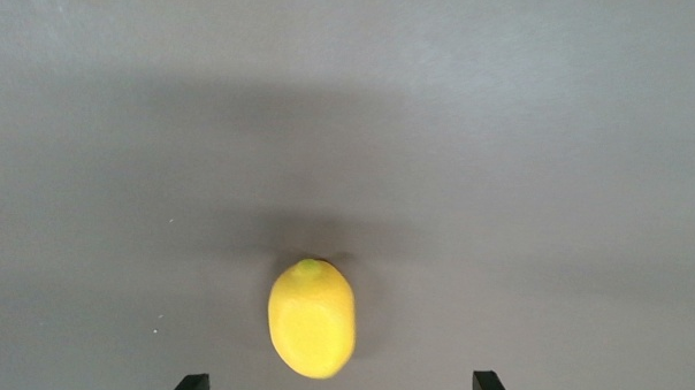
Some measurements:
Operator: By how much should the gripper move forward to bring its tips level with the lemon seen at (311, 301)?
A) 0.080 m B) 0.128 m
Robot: B
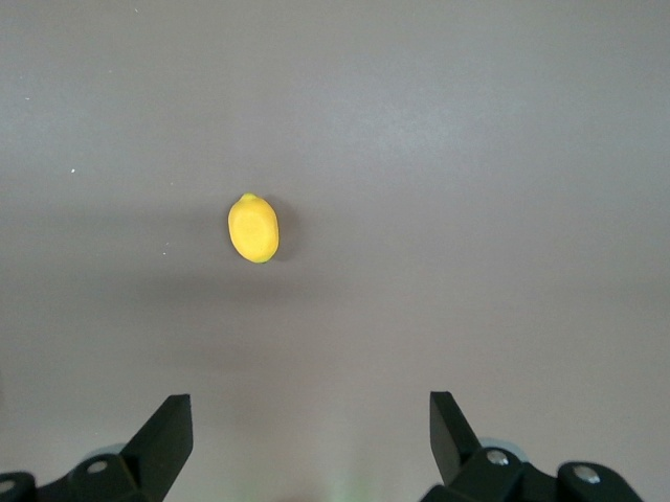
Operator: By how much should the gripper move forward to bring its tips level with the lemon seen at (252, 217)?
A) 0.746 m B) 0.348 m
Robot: B
